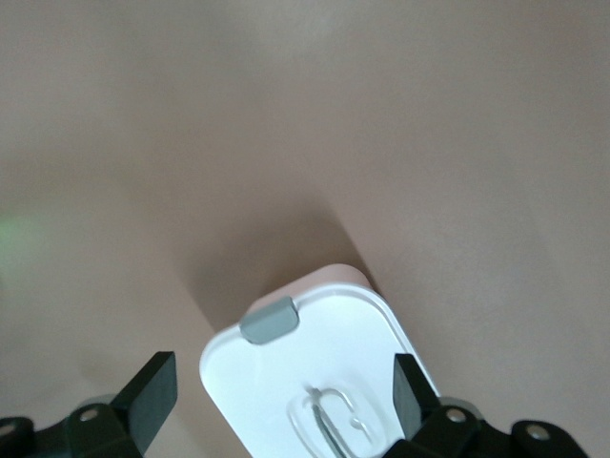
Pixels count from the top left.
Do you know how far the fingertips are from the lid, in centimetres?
26.3 centimeters in a straight line.
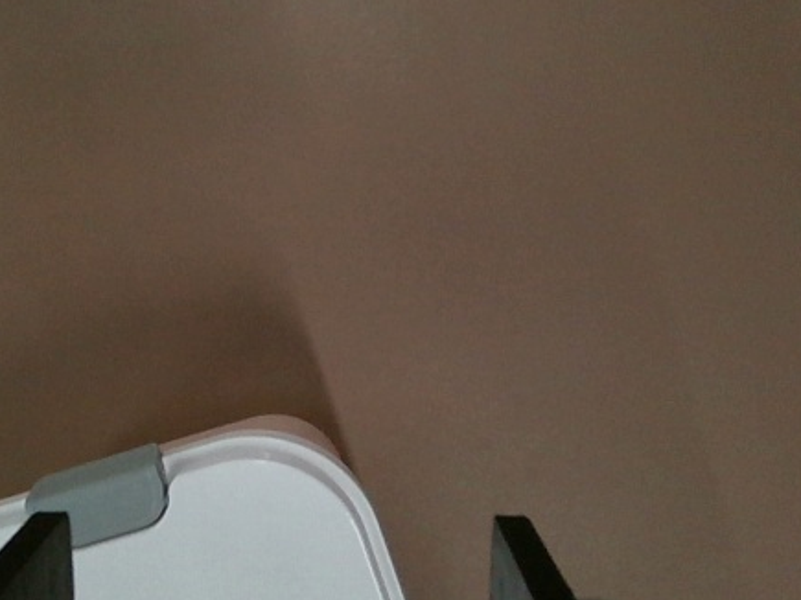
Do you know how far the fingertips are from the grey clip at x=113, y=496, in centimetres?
17.6 centimeters in a straight line.
